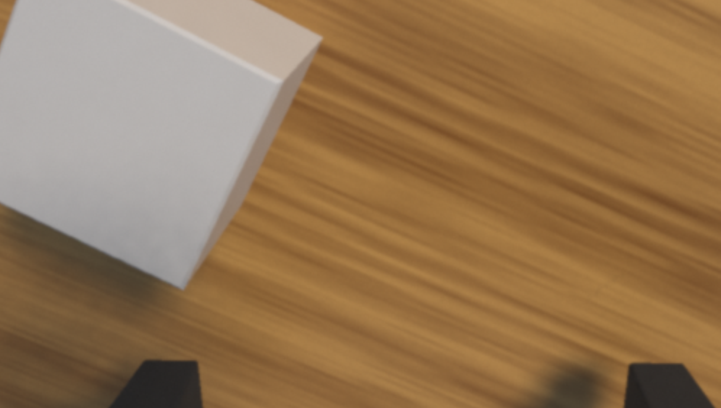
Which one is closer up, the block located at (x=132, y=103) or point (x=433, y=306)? The block located at (x=132, y=103).
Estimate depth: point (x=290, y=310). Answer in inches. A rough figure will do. 5 in.
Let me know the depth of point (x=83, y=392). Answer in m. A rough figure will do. 0.14 m.
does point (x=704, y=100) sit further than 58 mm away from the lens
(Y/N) Y.
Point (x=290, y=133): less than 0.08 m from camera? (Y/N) N.
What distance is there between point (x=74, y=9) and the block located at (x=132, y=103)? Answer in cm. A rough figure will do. 1 cm.
